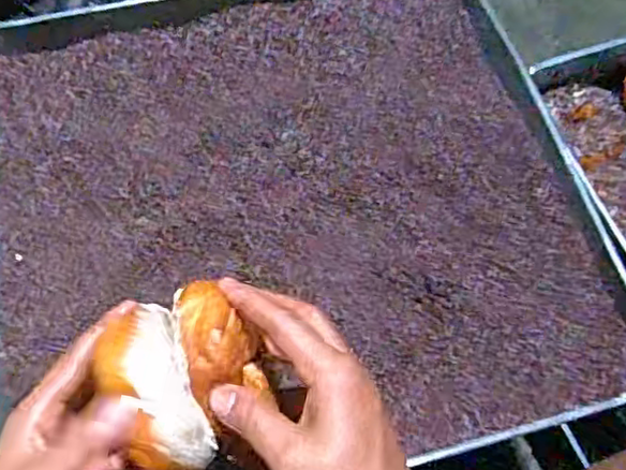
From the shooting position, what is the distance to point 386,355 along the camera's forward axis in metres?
0.55

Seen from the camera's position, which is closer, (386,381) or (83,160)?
(386,381)

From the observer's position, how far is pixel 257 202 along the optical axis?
0.59 meters

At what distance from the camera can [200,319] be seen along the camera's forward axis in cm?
36.7

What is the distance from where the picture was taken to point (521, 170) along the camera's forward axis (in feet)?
2.03

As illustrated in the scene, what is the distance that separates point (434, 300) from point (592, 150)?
23.1 centimetres

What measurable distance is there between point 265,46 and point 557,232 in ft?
1.05

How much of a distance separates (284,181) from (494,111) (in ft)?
0.69

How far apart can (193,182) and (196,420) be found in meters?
0.29

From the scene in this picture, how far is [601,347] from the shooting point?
531 millimetres

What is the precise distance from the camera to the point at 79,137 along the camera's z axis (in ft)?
2.02

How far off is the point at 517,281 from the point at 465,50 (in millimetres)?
239

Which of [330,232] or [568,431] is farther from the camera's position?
[330,232]

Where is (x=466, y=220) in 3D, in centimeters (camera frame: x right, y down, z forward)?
(13.0, -1.3, 60.3)

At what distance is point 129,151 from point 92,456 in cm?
33.9

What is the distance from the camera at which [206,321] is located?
36.6 cm

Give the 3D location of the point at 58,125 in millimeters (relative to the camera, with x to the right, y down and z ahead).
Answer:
(-228, -99, 616)

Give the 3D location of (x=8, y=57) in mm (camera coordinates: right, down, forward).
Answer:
(-281, -163, 630)

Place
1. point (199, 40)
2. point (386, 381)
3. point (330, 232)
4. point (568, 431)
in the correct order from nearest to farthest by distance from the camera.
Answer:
point (568, 431) → point (386, 381) → point (330, 232) → point (199, 40)

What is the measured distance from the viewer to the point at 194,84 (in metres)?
0.65

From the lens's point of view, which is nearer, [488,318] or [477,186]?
[488,318]

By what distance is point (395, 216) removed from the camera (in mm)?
605

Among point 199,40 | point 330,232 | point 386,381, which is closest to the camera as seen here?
point 386,381
